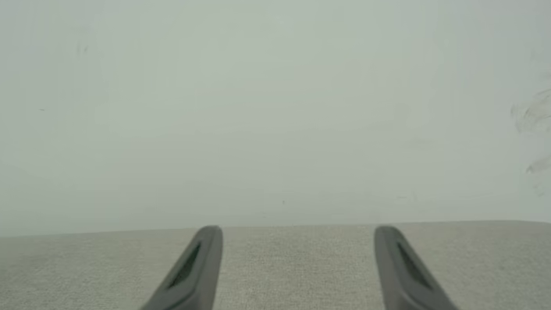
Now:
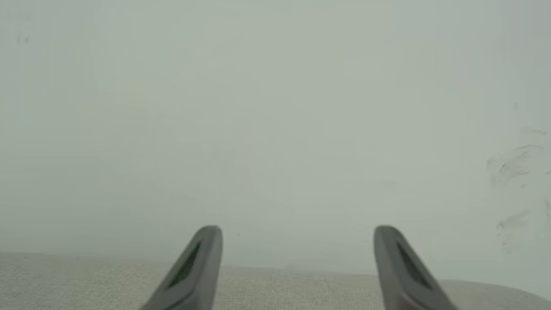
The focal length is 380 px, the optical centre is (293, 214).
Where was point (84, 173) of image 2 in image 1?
[145, 162]
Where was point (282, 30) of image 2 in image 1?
[306, 11]
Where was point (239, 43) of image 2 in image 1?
[269, 28]
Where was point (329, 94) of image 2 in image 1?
[354, 63]
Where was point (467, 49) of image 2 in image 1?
[479, 5]
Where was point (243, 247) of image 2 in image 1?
[289, 214]
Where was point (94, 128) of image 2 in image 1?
[150, 121]
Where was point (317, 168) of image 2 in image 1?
[349, 134]
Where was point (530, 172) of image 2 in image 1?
out of view
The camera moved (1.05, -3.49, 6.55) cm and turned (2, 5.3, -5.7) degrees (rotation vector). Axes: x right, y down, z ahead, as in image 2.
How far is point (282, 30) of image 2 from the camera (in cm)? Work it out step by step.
Match in image 1: (306, 11)
Lens distortion: small
Corrected for the turn = (306, 11) rotated by (-2, -5.3, 5.7) degrees = (290, 28)
Shift in x = 290 - 282 = 8 px, too small to triangulate
Estimated depth ≈ 52.2 cm
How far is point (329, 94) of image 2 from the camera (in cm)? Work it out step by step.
Match in image 1: (354, 63)
Lens distortion: small
Corrected for the turn = (354, 63) rotated by (-2, -5.3, 5.7) degrees = (331, 85)
Shift in y = 85 - 94 = -9 px, too small to triangulate
Estimated depth ≈ 54.9 cm
